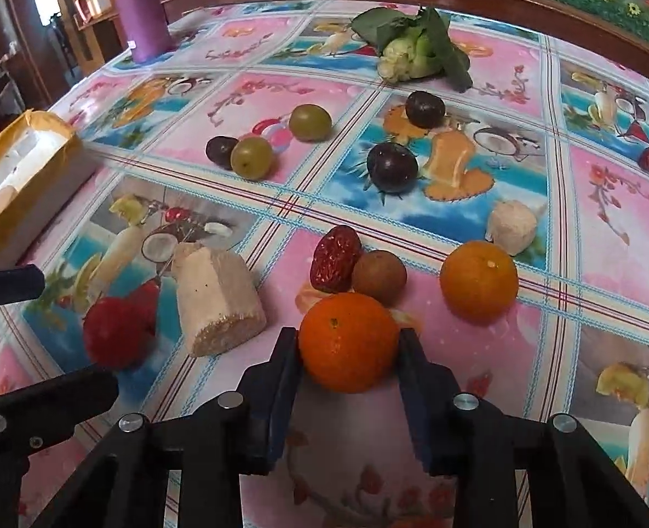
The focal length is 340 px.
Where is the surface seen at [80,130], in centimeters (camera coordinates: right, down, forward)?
(-26.4, -13.7, 27.0)

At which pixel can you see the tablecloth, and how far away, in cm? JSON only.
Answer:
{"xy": [621, 224], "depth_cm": 14.6}

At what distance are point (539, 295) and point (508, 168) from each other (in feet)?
0.292

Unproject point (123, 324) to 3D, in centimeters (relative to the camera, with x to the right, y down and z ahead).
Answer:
(-8.3, 2.6, 11.9)

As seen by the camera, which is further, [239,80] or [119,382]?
[239,80]

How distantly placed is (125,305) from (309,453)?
95 millimetres

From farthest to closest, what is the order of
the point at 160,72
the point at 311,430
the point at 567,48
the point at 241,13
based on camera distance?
the point at 241,13 → the point at 160,72 → the point at 567,48 → the point at 311,430

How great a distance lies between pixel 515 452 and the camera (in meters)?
0.062

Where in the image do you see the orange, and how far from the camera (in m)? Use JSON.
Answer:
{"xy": [348, 341], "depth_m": 0.101}

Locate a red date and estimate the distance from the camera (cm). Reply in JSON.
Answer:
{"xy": [335, 258], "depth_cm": 13.5}

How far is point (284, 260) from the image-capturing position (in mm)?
154

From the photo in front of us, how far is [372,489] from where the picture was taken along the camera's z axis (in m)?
0.098

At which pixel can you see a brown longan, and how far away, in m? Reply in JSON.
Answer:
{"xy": [379, 276], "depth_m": 0.125}

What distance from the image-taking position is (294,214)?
168mm

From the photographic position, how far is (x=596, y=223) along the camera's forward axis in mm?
149

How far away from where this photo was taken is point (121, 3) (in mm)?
285

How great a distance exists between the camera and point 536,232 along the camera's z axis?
0.493 ft

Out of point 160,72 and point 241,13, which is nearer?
point 160,72

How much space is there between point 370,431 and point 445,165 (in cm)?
14.9

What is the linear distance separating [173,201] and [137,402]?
0.115m

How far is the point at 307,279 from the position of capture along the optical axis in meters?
0.148
